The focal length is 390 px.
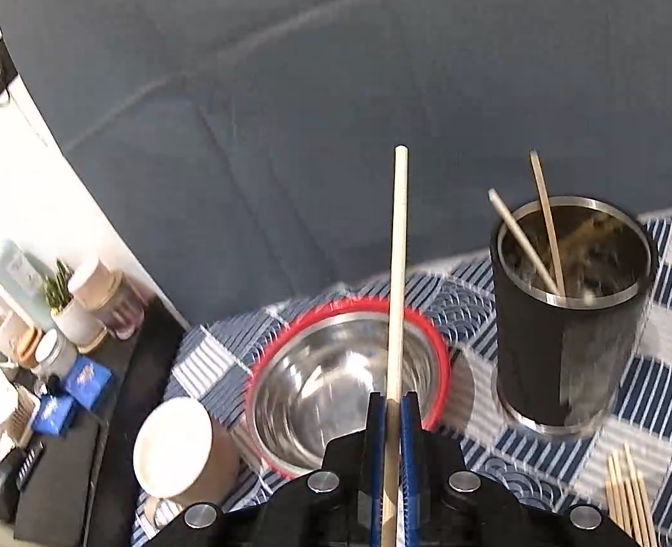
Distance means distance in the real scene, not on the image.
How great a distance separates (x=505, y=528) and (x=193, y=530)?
0.06m

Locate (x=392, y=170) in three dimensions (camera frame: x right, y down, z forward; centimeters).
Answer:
(5.4, -10.3, 38.3)

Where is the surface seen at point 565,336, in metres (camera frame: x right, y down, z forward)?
(0.122, 0.032, 0.182)

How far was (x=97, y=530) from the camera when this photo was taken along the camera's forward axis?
0.28m

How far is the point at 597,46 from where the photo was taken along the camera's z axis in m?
0.27

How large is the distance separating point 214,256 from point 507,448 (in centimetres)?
38.0

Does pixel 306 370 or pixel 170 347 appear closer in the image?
pixel 306 370

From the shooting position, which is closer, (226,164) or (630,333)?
(630,333)

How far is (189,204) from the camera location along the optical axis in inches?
16.39

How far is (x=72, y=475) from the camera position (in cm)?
32.6

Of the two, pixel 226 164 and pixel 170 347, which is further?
pixel 170 347

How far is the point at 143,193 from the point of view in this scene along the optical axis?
408mm

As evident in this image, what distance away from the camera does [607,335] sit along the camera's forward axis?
0.17 metres

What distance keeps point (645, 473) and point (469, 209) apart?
1.046ft

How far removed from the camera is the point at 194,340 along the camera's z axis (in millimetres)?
521

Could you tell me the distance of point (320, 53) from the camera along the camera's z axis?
307mm

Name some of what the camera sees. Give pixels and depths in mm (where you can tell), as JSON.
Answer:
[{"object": "black steel-rimmed holder", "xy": [570, 326], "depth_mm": 177}, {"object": "paper cup", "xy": [180, 457], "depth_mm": 303}, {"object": "grey sofa", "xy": [423, 52], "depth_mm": 300}, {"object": "wooden chopstick", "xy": [397, 288]}]

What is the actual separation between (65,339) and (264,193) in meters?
0.37
